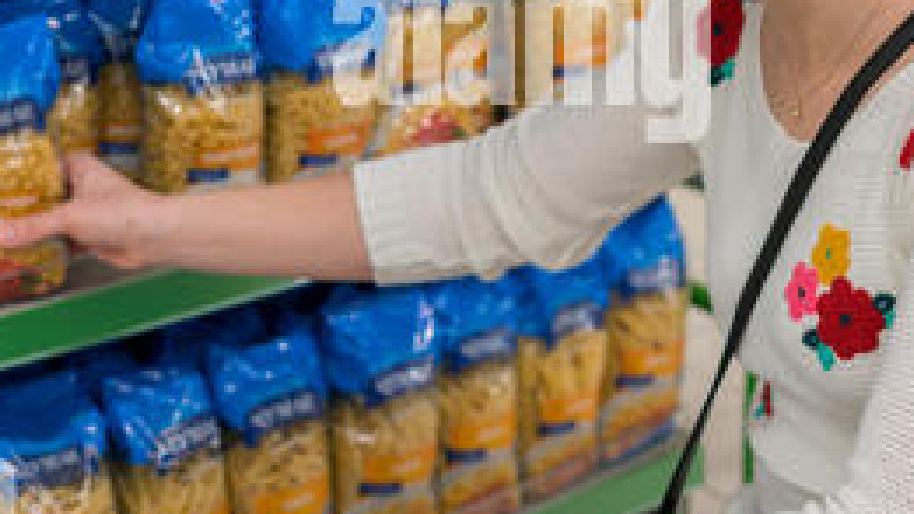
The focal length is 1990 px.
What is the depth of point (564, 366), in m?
2.740
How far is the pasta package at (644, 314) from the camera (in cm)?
282.2
